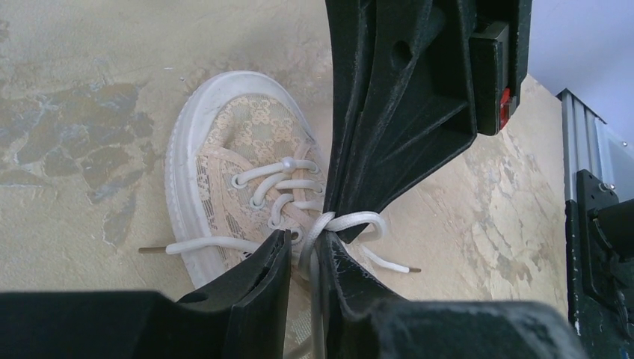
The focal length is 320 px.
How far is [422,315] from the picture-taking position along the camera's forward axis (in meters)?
0.032

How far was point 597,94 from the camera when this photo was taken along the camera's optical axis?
55.4 centimetres

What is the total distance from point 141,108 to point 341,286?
20.6cm

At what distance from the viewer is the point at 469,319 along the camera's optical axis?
3.1 cm

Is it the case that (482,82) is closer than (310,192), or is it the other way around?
(482,82)

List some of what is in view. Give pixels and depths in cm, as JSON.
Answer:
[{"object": "small pearl bead", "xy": [284, 161], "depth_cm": 18.4}, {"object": "shoe", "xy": [224, 171], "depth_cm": 17.5}]

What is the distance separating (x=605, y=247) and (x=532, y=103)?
239mm

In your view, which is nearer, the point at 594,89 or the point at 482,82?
the point at 482,82

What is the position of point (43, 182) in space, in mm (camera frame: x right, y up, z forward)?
(-155, 0, 177)

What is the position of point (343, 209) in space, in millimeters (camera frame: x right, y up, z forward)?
(10, -12, 141)

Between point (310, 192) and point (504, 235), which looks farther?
point (504, 235)

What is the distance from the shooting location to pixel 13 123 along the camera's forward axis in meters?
0.183

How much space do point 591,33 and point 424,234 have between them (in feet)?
1.581

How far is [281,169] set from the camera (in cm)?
18.2

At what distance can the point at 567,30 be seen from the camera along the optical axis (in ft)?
1.657

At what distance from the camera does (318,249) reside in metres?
0.141

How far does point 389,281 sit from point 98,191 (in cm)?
20.5

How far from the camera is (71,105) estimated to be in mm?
201
